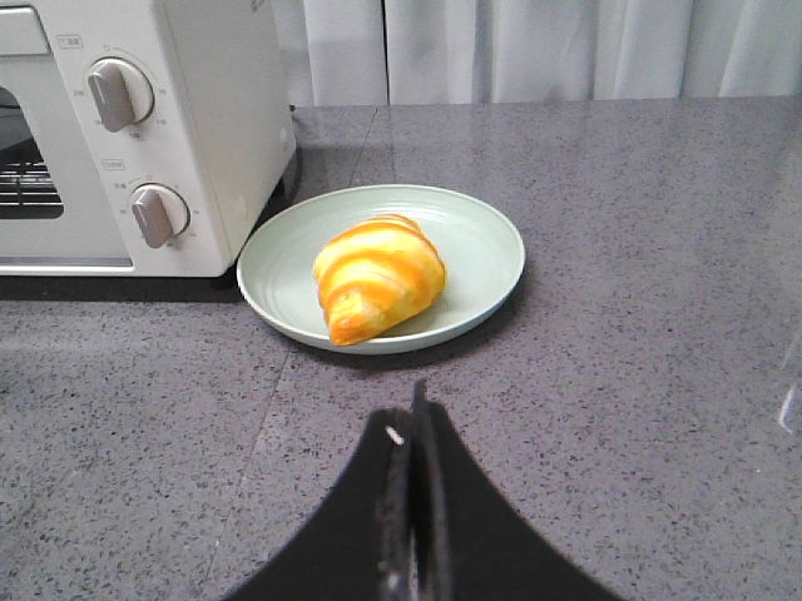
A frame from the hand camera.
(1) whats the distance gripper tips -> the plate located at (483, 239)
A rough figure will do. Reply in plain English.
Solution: I'd put it at 35 cm.
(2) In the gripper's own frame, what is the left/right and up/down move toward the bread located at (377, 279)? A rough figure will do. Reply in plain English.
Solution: The in-plane displacement from the gripper axis to the bread located at (377, 279) amounts to 2 cm left and 5 cm down.
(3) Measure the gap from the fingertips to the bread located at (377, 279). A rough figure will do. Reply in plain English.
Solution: Around 24 cm, I'd say.
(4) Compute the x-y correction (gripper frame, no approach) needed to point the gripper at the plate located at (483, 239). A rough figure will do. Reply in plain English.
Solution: Move the gripper 6 cm right and 6 cm down.
